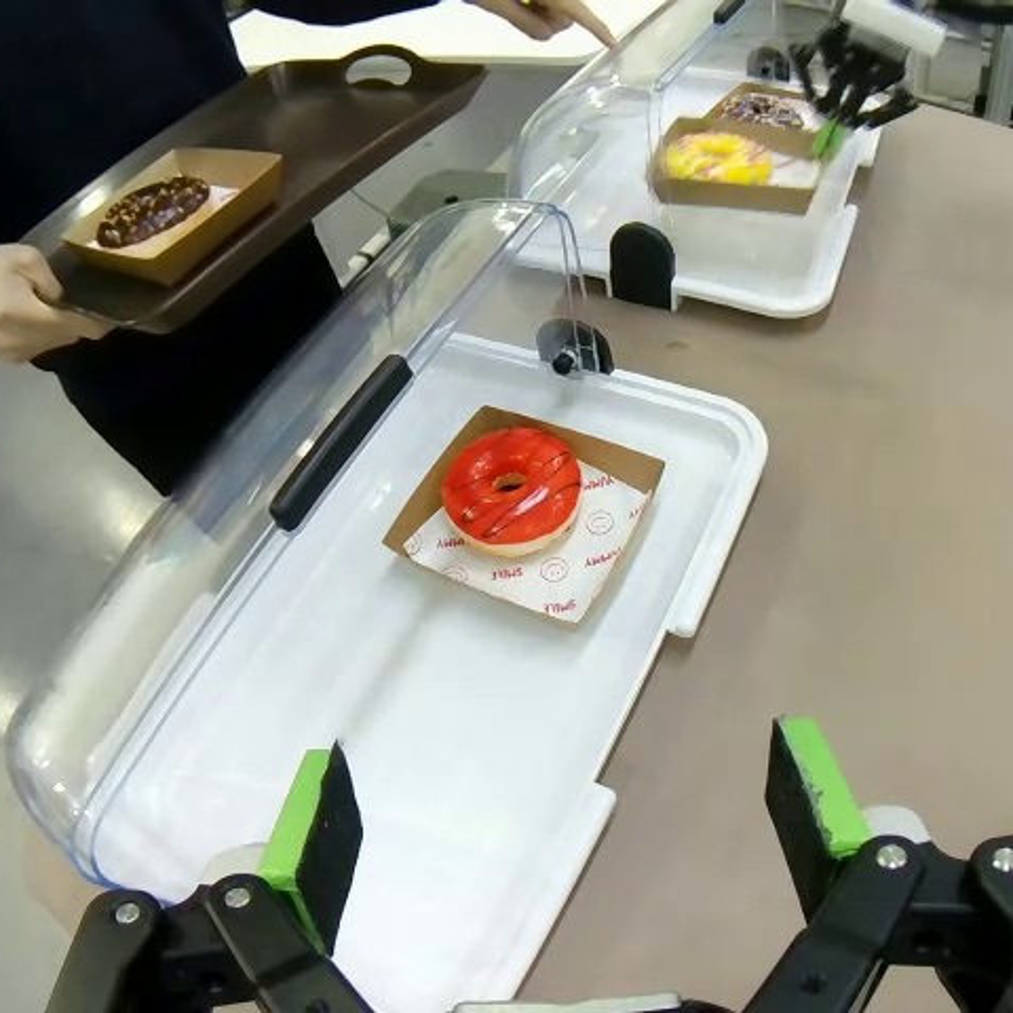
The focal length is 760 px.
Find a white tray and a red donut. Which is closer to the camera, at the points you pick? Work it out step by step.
White tray: at (480, 712), depth ≈ 43.9 cm
Red donut: at (511, 486), depth ≈ 49.5 cm
Comparison: 43.9 < 49.5
Answer: white tray
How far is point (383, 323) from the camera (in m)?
0.39
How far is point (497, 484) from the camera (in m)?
0.49
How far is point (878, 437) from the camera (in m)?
0.52
